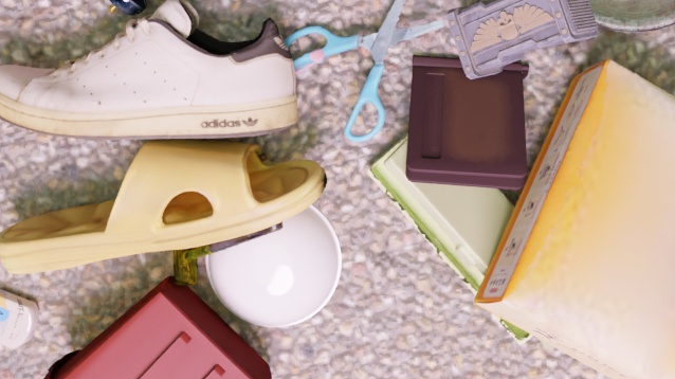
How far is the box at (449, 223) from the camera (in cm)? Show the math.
Endpoints: (376, 158), (484, 278)
Actual span ≈ 12.5 cm
Apparent span = sqrt((484 - 376)^2 + (278 - 158)^2) = 161 px
Focal length ≈ 970 px
Distance from the camera = focal length * actual span / apparent span = 970 * 12.5 / 161 = 75.3 cm
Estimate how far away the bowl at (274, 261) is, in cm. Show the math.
Endpoints: (219, 300), (339, 243)
Actual span ≈ 10.5 cm
Apparent span = sqrt((339 - 219)^2 + (300 - 243)^2) = 133 px
Distance from the camera = focal length * actual span / apparent span = 970 * 10.5 / 133 = 76.6 cm
